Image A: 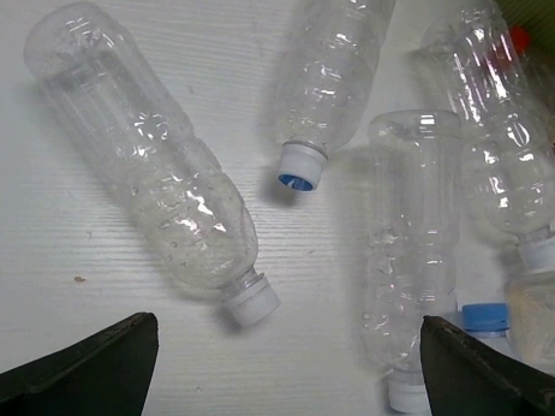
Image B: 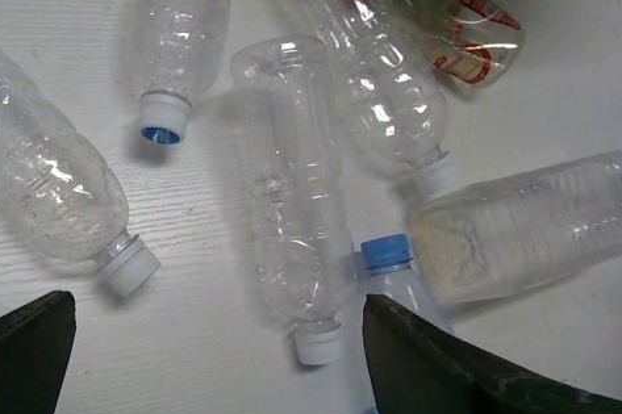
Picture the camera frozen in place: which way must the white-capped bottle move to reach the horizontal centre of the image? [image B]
right
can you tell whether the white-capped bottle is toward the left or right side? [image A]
right
